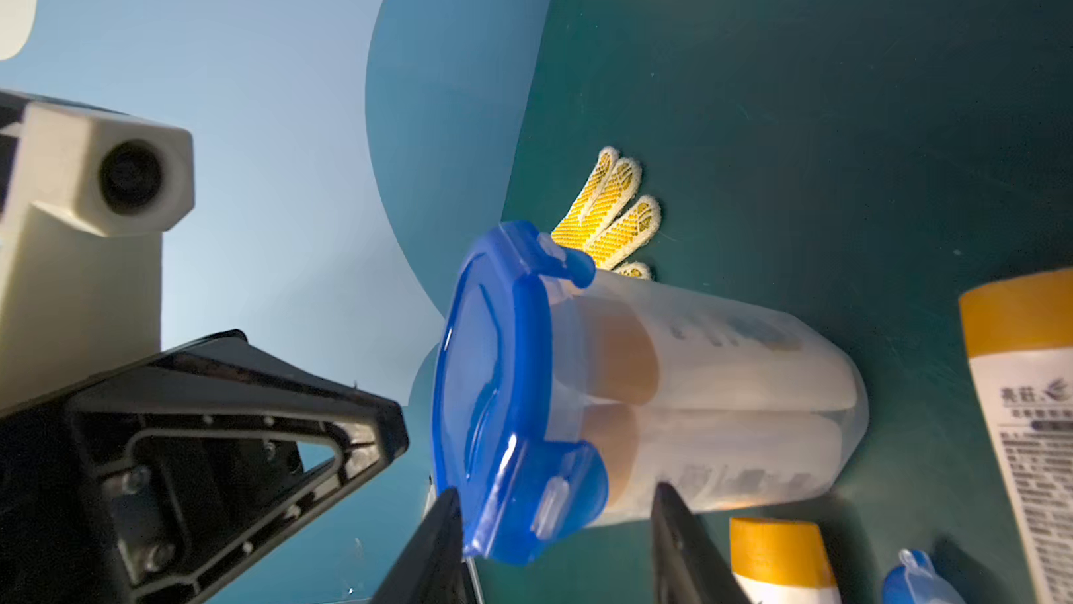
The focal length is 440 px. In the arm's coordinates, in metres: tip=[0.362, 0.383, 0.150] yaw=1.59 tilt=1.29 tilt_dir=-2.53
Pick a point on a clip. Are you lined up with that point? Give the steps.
Clip: pixel (545, 510)
Where the gripper would land, going straight down: (907, 517)
Offset right in the image ≈ -0.008 m
Offset up in the image ≈ 0.001 m
Image right, in the arm's axes = (cos(yaw), sin(yaw)) = (cos(1.59), sin(1.59)) = (-0.019, 1.000)
Image up, in the arm's axes = (-sin(yaw), cos(yaw)) = (-1.000, -0.019)
Move = offset right · image right + offset up · image up = -0.008 · (-0.019, 1.000) + 0.001 · (-1.000, -0.019) = (-0.001, -0.008) m
Target = tip + move = (0.362, 0.383) + (-0.001, -0.008) = (0.361, 0.375) m
Length of the move = √((-0.001)² + (-0.008)²) = 0.008 m
Lined up (within 0.02 m)? 0.008 < 0.02, so yes
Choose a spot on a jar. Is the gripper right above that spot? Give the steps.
Jar: pixel (768, 372)
Where the gripper would land, going straight down: (907, 517)
Offset right in the image ≈ 0.003 m
Offset up in the image ≈ 0.038 m
Image right, in the arm's axes = (cos(yaw), sin(yaw)) = (cos(1.59), sin(1.59)) = (-0.019, 1.000)
Image up, in the arm's axes = (-sin(yaw), cos(yaw)) = (-1.000, -0.019)
Move = offset right · image right + offset up · image up = 0.003 · (-0.019, 1.000) + 0.038 · (-1.000, -0.019) = (-0.038, 0.002) m
Target = tip + move = (0.362, 0.383) + (-0.038, 0.002) = (0.324, 0.385) m
Length of the move = √((-0.038)² + 0.002²) = 0.038 m
Lined up (within 0.02 m)? 0.038 ≥ 0.02, so no
